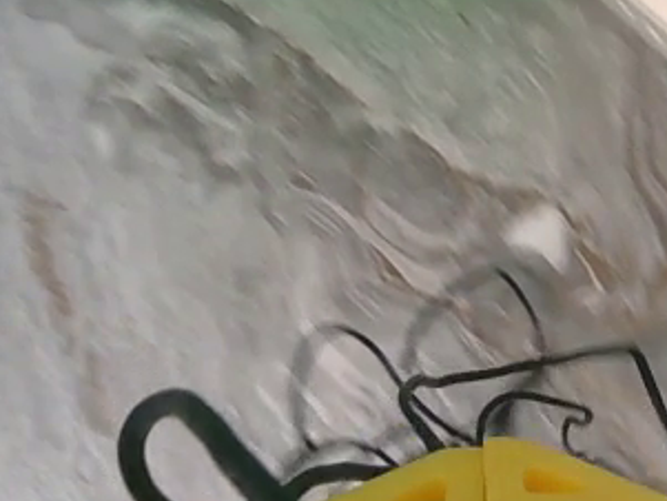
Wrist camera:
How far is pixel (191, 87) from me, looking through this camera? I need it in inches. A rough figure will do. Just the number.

14

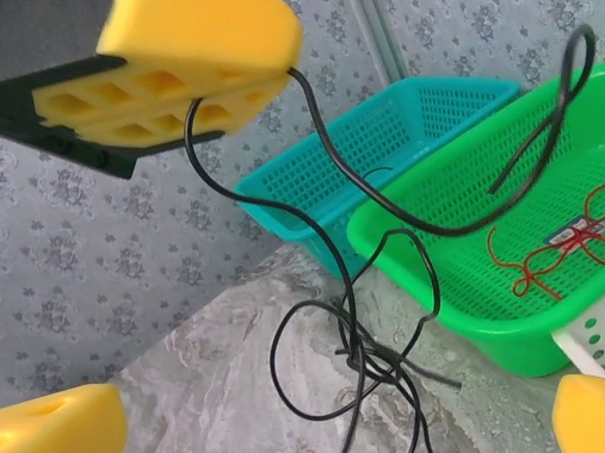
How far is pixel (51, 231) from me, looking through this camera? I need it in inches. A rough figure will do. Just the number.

24

